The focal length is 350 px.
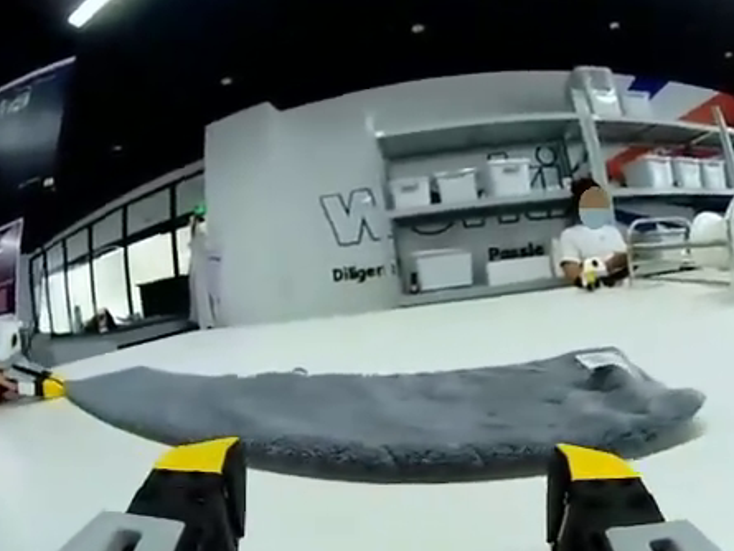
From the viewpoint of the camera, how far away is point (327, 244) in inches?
115.01

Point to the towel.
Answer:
(385,409)

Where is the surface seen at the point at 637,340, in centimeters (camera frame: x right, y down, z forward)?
(31.8, 7.4, 31.6)

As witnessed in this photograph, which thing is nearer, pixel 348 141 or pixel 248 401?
pixel 248 401

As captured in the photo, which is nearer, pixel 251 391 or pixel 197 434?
pixel 197 434

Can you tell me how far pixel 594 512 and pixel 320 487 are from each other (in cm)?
15.3

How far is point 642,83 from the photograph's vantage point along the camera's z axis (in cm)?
227.4

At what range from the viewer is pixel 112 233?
4067 mm

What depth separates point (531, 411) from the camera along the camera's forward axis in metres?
0.209

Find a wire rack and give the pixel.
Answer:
(708, 246)

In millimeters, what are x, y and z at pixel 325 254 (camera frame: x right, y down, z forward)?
(-346, -174, 2924)

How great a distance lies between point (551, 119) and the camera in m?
1.988

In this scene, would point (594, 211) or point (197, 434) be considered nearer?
point (197, 434)

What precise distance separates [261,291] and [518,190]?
7.094ft

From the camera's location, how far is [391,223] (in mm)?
2685

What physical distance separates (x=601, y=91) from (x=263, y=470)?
2866 mm

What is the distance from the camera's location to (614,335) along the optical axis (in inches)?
14.29

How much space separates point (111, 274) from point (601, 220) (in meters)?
5.627

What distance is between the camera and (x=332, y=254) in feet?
9.570
